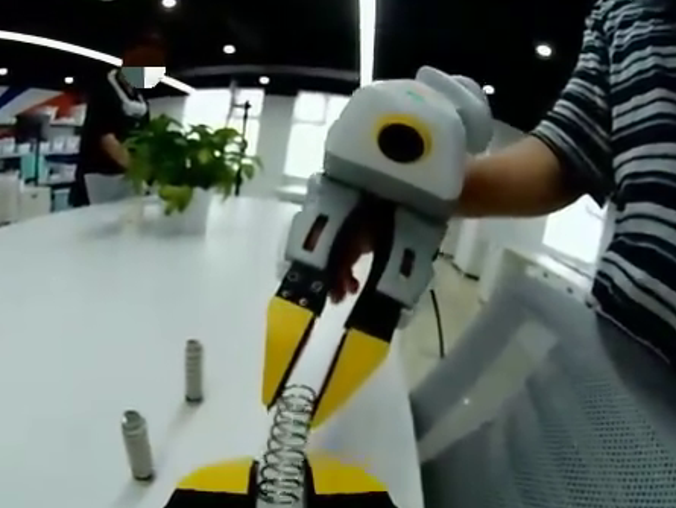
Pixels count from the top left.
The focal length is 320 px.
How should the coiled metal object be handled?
Grip it gently and keep it steady, since squeezing or pulling too hard could bend it or make it spring away.
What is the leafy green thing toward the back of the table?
It is a potted plant in a light-coloured pot.
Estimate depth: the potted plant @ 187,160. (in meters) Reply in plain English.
0.75 metres from the camera.
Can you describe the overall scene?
A person in a striped shirt is using a hand-held gripper with yellow fingers at a white table, where a metal spring is held between grippers. Two small metal cylinders stand on the table, and a leafy plant sits farther back. Another person in dark clothing stands in the background of the bright room.
